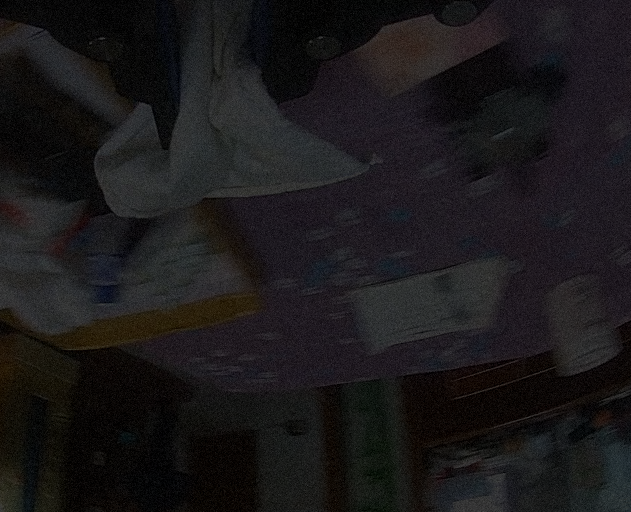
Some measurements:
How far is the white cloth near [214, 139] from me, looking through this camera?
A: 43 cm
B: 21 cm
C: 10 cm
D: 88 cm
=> C
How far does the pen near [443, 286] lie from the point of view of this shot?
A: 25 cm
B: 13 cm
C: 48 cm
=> C
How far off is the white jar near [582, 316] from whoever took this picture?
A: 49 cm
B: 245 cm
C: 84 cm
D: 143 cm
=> A
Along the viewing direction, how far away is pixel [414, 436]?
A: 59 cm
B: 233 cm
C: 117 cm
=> C
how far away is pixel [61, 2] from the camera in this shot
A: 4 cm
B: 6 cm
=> B
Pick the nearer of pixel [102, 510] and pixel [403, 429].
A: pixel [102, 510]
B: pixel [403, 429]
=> B
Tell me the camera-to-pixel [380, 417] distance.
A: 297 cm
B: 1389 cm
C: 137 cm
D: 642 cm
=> C
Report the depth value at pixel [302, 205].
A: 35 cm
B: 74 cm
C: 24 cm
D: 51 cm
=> A
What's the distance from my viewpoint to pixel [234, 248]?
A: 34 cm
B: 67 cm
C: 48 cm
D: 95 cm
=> A
